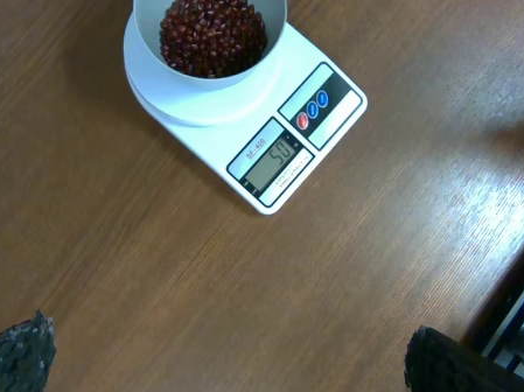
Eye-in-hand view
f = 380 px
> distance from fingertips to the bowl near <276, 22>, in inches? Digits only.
11
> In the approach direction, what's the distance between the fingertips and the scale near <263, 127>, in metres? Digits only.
0.28
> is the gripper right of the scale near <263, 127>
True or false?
False.
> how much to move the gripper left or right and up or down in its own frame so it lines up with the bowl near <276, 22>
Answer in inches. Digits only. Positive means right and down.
[1, -3]
